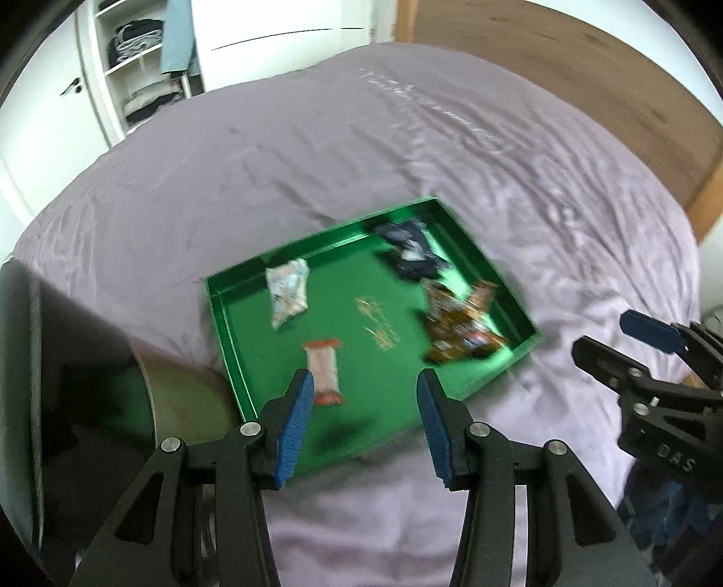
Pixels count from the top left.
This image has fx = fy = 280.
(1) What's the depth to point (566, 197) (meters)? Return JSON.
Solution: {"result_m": 0.36}
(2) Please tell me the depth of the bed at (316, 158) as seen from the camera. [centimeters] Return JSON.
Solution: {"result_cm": 39}
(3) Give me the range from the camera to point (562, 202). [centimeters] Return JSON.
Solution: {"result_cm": 36}
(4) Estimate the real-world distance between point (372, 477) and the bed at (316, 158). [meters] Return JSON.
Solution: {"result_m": 0.42}
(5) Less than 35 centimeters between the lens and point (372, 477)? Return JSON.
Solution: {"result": true}
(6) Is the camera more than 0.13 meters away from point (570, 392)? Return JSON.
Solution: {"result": true}
